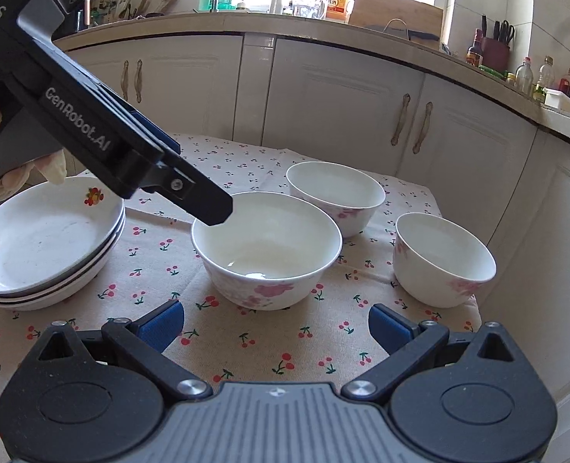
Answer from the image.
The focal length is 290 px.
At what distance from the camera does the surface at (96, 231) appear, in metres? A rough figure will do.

0.24

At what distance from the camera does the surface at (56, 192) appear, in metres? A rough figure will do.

0.25

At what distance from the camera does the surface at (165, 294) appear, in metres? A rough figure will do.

0.21

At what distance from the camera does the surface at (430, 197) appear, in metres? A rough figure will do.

0.45

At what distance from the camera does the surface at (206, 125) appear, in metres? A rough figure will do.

0.77

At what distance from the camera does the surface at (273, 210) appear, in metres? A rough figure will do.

0.25

